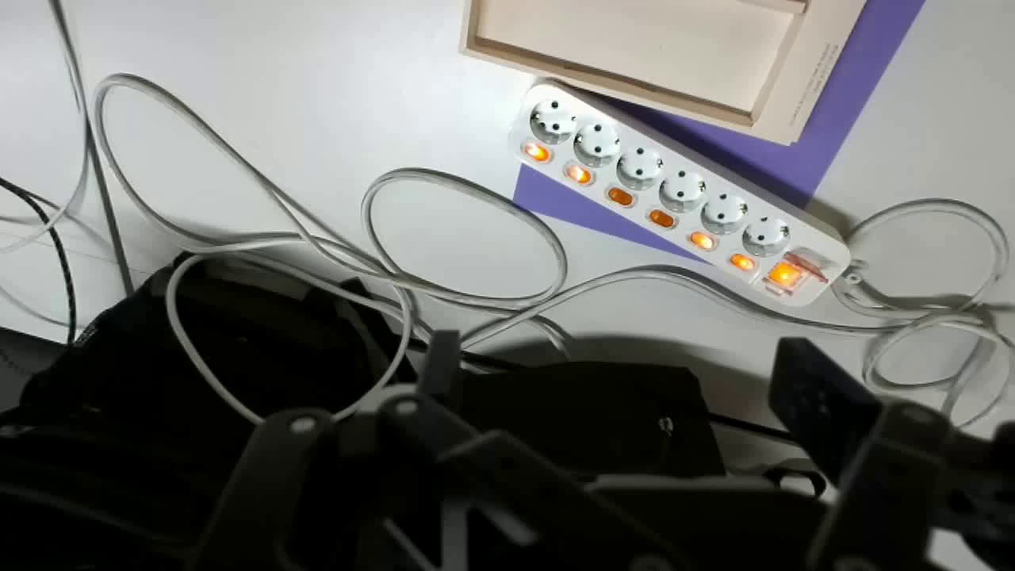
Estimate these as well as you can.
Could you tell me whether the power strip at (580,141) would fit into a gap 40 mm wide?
No.

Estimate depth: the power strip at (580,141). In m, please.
0.511 m.

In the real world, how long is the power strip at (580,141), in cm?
31.2 cm.

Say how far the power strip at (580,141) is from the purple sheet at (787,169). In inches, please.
7.2 in.

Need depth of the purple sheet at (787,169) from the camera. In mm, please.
511 mm.

